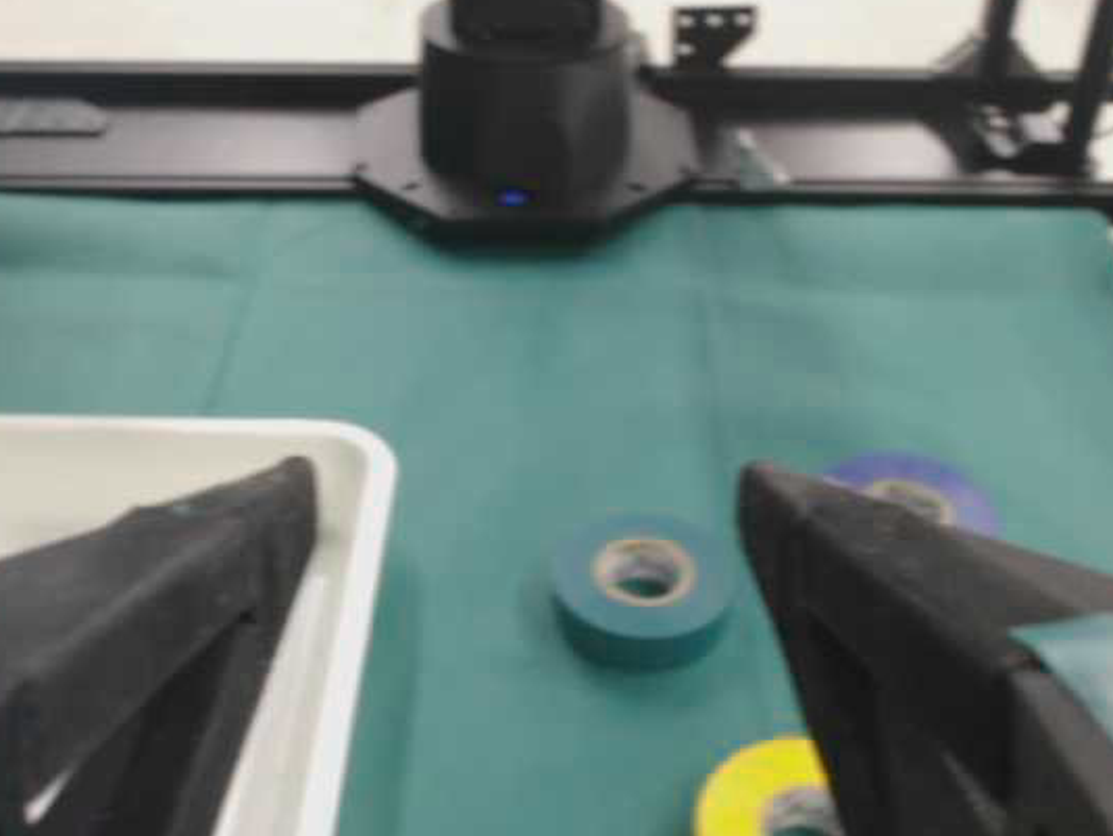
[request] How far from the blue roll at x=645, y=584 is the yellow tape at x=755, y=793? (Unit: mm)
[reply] 123
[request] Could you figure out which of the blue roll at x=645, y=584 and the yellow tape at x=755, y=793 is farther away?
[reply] blue roll
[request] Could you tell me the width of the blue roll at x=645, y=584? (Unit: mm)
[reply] 69
